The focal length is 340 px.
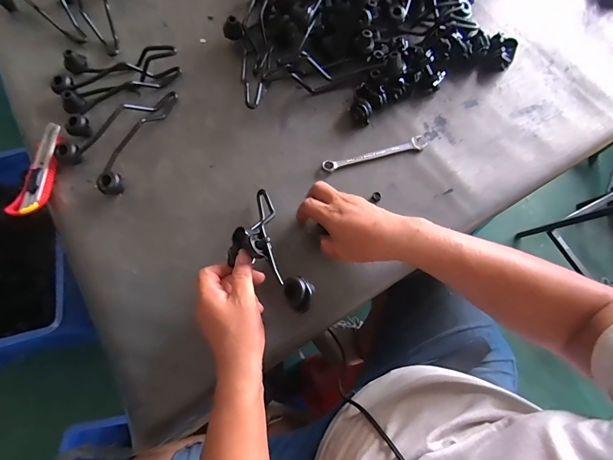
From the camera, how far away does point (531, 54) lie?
23.53 inches

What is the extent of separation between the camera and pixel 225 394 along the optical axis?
335mm

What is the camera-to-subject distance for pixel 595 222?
1.274m

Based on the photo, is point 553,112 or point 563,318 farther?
point 553,112

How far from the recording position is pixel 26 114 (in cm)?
53.2

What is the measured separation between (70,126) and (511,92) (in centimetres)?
72.3

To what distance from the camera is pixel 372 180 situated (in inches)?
20.22

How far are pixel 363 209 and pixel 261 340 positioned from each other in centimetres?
19.3

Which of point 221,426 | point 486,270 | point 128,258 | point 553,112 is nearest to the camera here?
point 221,426

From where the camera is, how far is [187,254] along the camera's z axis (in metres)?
0.474

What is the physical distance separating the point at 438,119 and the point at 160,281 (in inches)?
19.45

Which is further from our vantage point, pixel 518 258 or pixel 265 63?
pixel 265 63

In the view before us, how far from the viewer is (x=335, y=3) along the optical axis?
56.1 centimetres

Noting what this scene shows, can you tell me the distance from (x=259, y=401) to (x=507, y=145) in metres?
0.520

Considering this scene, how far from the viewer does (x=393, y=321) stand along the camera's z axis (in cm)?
68.3

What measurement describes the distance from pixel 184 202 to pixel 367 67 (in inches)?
14.34

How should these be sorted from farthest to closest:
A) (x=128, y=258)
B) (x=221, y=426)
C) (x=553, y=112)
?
(x=553, y=112) > (x=128, y=258) > (x=221, y=426)

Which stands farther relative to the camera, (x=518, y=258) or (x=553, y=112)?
(x=553, y=112)

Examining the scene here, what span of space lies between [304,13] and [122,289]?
1.483 feet

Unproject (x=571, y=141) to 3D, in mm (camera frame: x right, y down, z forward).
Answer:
(431, -144, 537)

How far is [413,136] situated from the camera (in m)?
0.536

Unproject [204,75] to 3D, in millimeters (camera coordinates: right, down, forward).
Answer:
(-176, -267, 581)

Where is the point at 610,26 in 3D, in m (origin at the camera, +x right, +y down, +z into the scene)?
(0.572, -0.383, 0.620)
